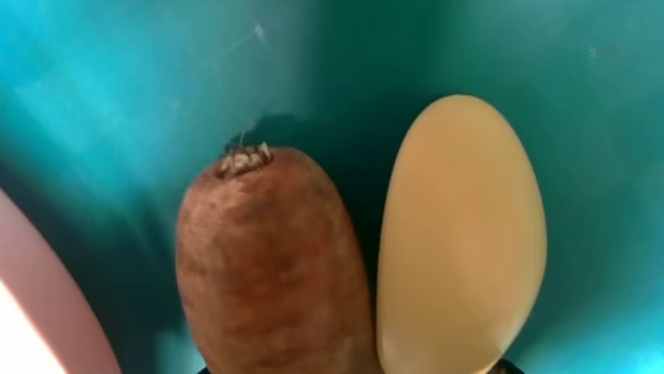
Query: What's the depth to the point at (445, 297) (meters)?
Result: Maybe 0.071 meters.
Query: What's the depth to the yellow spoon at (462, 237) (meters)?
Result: Maybe 0.069 meters.
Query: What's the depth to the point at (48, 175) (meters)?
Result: Maybe 0.084 meters.
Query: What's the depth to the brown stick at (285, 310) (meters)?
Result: Maybe 0.064 meters.
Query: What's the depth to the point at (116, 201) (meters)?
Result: Maybe 0.084 meters.
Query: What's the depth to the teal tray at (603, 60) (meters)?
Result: Maybe 0.068 meters.
